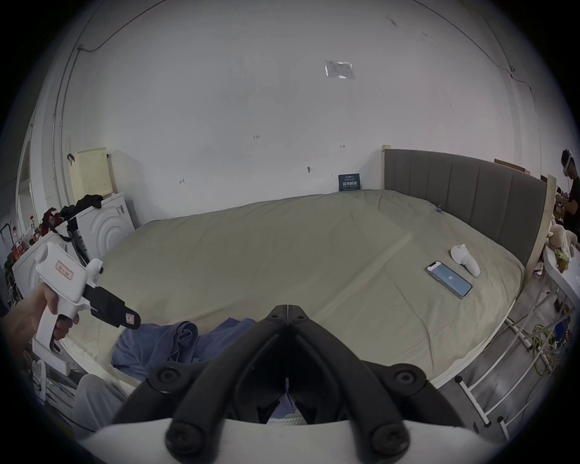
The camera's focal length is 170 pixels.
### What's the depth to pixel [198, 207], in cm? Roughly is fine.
Estimated at 122 cm.

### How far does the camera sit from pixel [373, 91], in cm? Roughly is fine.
93 cm, roughly.

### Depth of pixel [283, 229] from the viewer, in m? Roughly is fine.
Its depth is about 0.70 m.

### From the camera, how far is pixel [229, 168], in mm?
Its depth is about 1123 mm.

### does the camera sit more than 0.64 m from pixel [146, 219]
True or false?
True.

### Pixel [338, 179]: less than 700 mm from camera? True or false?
False.

